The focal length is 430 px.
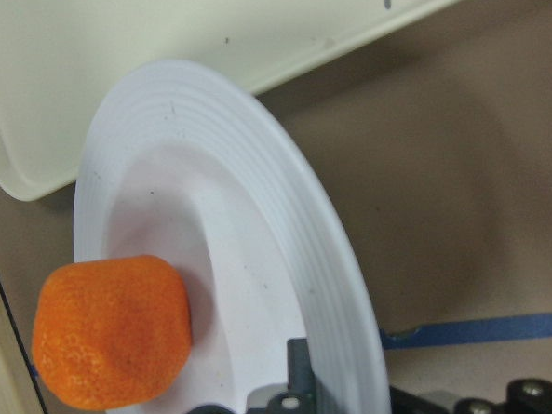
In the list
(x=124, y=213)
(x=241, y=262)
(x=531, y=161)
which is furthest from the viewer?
(x=124, y=213)

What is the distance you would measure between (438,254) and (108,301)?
0.436 ft

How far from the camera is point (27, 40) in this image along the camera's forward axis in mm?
259

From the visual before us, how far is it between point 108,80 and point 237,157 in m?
0.14

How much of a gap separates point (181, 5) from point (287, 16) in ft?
0.18

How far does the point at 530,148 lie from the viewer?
15.2 centimetres

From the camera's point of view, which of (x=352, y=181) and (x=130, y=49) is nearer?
(x=352, y=181)

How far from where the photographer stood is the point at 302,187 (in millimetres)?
119

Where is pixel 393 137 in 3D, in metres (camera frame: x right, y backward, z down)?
(0.047, -0.173, -0.028)

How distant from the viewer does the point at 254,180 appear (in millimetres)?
131

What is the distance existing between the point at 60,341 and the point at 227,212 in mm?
78

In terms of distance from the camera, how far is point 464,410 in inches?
4.11

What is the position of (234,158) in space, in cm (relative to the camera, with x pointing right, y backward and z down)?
(-1.3, -13.6, -1.5)

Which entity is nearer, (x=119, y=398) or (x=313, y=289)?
(x=313, y=289)

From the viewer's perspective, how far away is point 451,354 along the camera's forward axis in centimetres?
17.9

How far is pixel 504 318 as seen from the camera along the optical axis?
168mm

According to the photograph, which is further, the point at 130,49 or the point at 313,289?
the point at 130,49

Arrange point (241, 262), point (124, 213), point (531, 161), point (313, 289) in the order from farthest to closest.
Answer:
point (124, 213)
point (241, 262)
point (531, 161)
point (313, 289)

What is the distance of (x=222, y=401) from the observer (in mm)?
198

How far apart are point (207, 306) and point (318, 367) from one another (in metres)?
0.09

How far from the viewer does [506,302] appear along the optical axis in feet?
0.55

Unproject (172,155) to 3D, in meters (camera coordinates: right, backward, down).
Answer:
(-0.041, -0.171, -0.020)

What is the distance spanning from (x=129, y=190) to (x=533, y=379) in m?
0.17
